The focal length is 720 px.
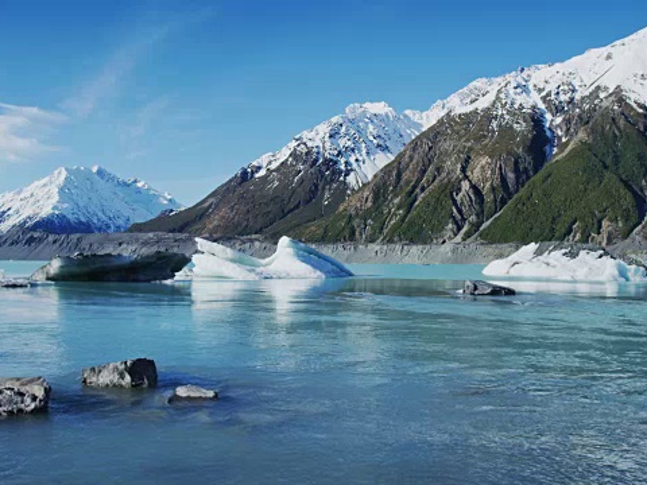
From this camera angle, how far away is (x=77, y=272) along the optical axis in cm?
5882

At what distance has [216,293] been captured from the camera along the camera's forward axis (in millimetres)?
45722

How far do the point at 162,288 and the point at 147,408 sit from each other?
39558 millimetres

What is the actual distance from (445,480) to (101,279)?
5569 cm

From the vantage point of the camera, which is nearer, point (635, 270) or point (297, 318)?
point (297, 318)

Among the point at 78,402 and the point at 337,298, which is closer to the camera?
the point at 78,402

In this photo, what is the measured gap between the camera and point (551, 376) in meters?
15.7

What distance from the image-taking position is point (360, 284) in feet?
189

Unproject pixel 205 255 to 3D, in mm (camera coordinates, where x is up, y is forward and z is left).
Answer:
(-1224, 68484, 11201)

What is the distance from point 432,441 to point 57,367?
9.91 m

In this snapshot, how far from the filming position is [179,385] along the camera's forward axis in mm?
14105

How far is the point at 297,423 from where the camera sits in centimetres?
1153

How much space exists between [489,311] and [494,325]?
224 inches

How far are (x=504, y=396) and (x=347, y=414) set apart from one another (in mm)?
3360

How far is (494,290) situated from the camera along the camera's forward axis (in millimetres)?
43280

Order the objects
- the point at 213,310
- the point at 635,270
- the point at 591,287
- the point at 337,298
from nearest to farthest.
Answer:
the point at 213,310 < the point at 337,298 < the point at 591,287 < the point at 635,270

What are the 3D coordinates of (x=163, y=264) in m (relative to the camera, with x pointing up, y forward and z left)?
(-1.98, 64.11, 14.19)

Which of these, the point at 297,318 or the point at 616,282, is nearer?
the point at 297,318

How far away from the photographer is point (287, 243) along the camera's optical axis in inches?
2735

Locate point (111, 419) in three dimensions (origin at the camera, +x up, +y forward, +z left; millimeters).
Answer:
(-2884, 11736, 3452)

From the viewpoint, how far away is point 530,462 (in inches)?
372

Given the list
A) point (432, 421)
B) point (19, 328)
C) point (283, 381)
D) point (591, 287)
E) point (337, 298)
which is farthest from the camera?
point (591, 287)

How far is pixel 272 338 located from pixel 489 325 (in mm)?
8622
